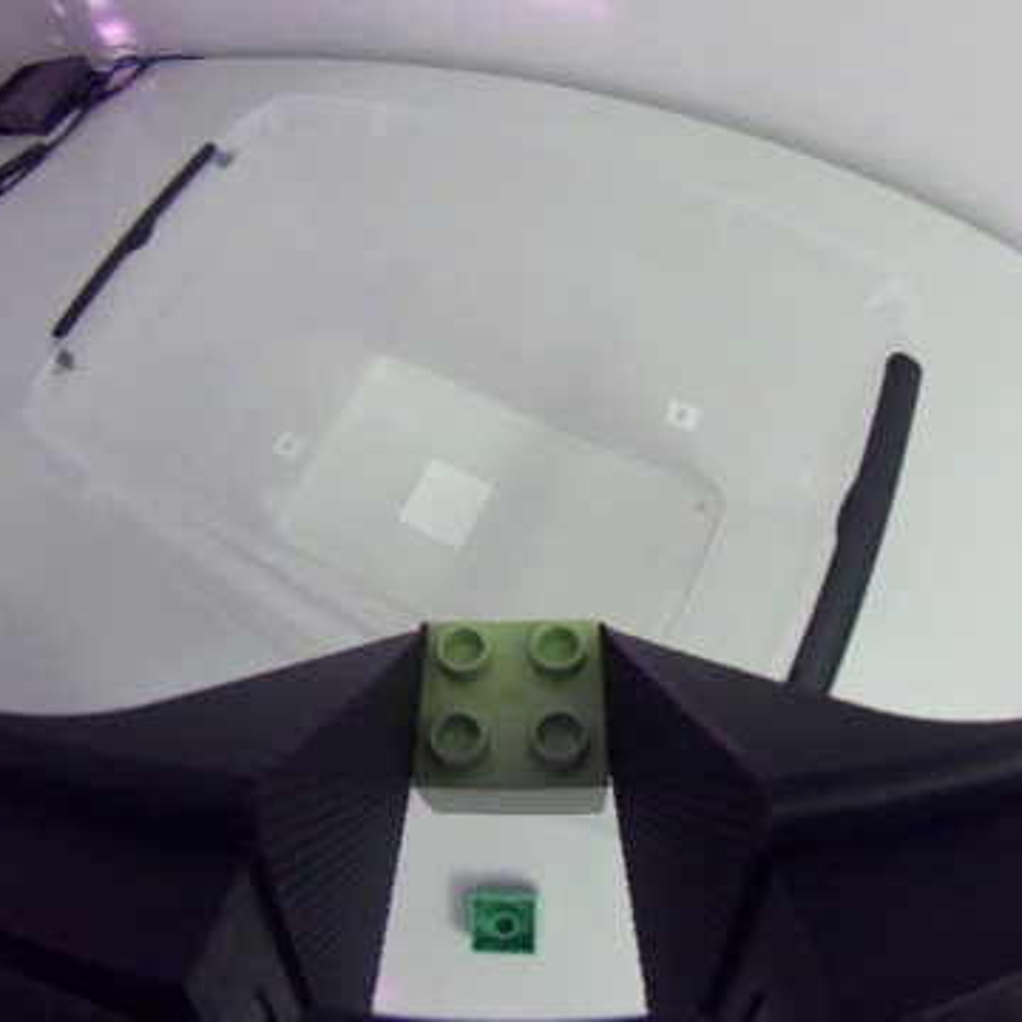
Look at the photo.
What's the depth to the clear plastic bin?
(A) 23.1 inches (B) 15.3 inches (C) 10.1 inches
B

